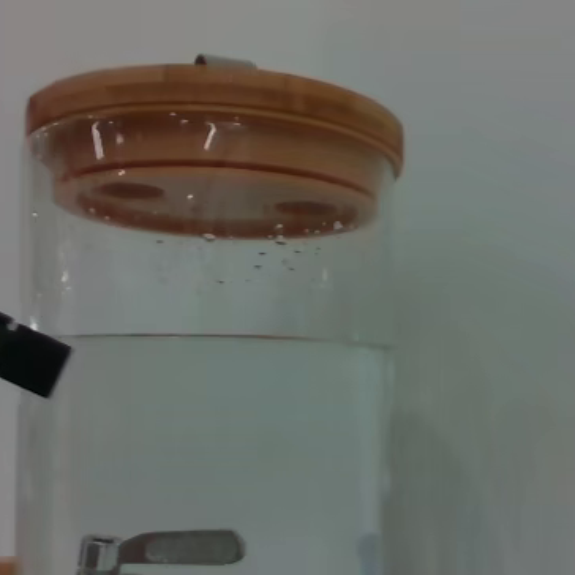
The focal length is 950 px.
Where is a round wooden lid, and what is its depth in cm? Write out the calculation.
Pixel: (220, 87)
Edge pixels: (43, 89), (401, 129)
Apparent size = sqrt((401 - 43)^2 + (129 - 89)^2) = 360 px
Physical size ≈ 13.2 cm
Depth = focal length * physical size / apparent size = 950 * 13.2 / 360 = 34.8 cm
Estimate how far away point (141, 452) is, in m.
0.33
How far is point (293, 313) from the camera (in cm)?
34.9
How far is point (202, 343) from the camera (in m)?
0.34
